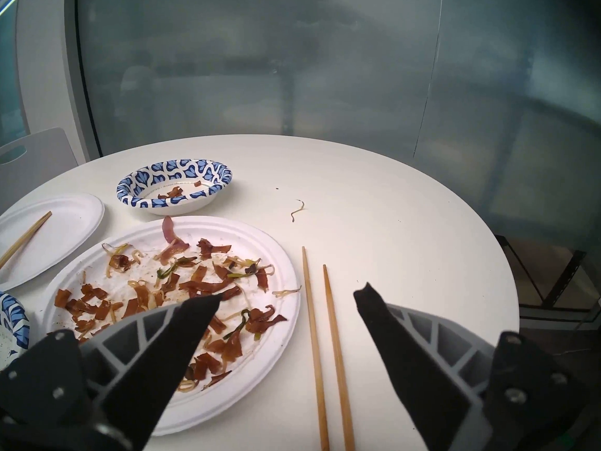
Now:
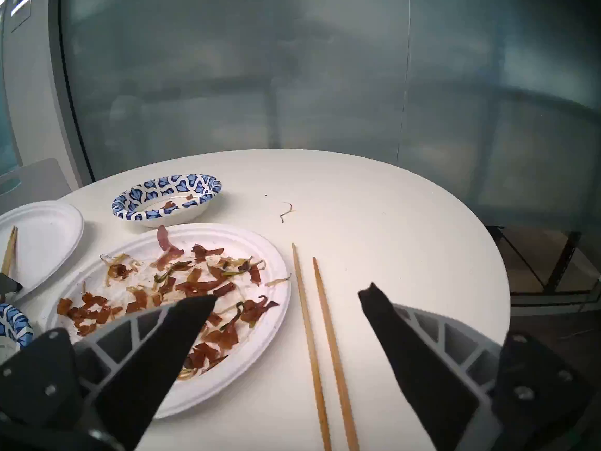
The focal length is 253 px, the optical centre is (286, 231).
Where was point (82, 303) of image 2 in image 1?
[81, 295]
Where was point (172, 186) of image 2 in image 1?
[181, 170]
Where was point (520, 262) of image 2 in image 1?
[522, 273]
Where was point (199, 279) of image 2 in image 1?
[204, 279]
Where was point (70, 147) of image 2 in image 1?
[78, 118]
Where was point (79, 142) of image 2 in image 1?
[87, 112]
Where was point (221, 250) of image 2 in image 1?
[228, 247]
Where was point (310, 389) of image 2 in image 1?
[313, 412]
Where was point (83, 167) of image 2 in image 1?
[90, 140]
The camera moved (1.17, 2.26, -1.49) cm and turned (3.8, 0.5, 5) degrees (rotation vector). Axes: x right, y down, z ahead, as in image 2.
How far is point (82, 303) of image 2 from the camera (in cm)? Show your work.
Same point in image 1: (81, 295)
Lens distortion: too large to triangulate
Depth by eye ≈ 24.5 cm
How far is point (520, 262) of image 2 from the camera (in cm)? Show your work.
Same point in image 1: (522, 273)
Lens distortion: too large to triangulate
Depth by eye ≈ 117.1 cm
